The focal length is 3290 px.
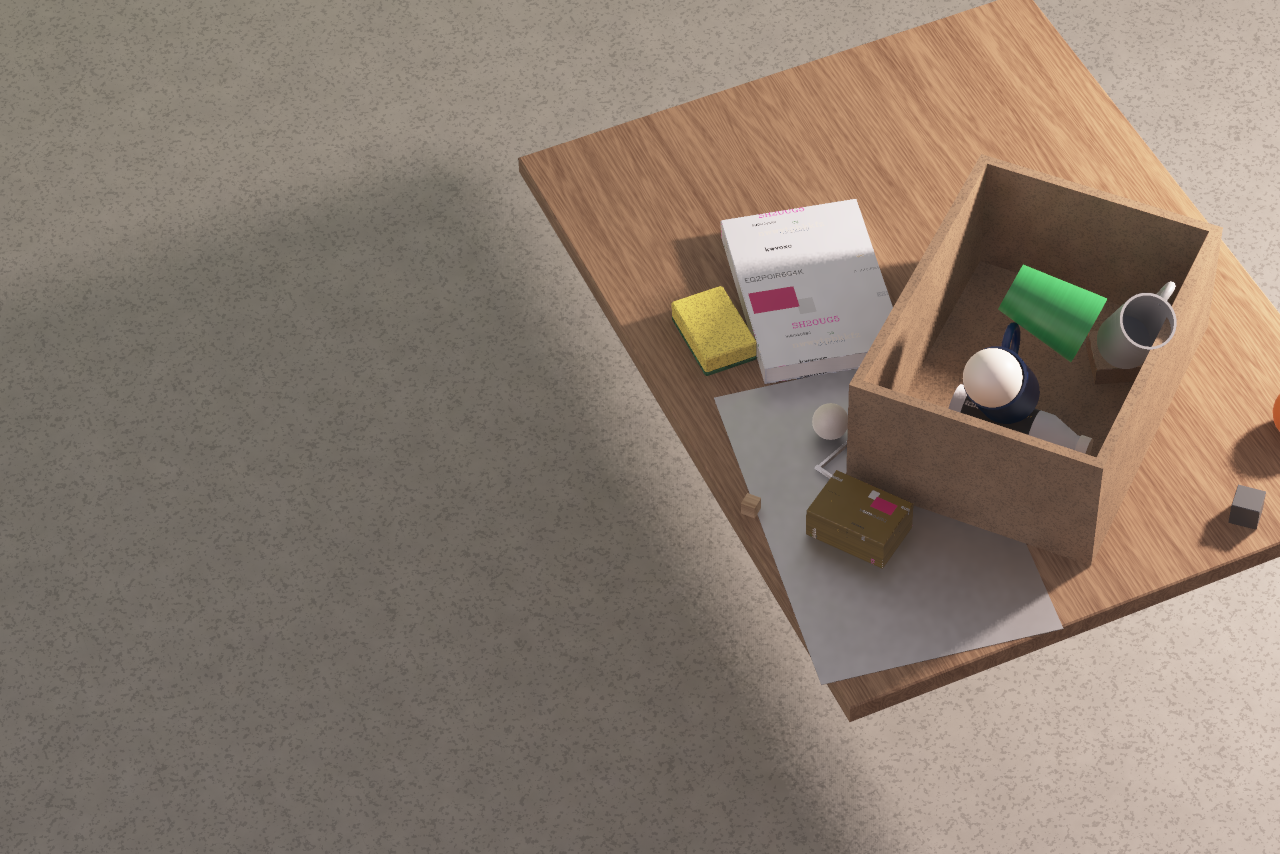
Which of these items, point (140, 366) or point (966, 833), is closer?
point (966, 833)

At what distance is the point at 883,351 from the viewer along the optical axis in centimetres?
371.2

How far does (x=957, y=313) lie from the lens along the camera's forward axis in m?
3.96

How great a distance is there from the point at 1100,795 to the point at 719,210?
905 millimetres

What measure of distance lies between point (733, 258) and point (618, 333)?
16.7cm

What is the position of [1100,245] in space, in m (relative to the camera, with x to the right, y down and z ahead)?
(0.547, -0.215, 3.902)

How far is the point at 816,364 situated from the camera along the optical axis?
12.769 feet

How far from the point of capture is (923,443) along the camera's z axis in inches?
144.96

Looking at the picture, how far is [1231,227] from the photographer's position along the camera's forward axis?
16.033 feet

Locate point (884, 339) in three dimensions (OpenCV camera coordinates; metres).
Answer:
(0.276, -0.099, 3.709)

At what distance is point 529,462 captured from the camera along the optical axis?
4626 mm

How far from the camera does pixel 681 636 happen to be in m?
4.42

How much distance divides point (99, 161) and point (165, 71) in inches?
8.47

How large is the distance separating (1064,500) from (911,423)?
19.0 centimetres

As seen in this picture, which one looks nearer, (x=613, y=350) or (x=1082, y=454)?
(x=1082, y=454)

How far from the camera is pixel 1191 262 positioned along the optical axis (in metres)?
3.85

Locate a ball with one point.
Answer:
[830, 421]

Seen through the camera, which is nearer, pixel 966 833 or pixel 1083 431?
pixel 1083 431

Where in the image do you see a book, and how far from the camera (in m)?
(807, 288), 3.959 m
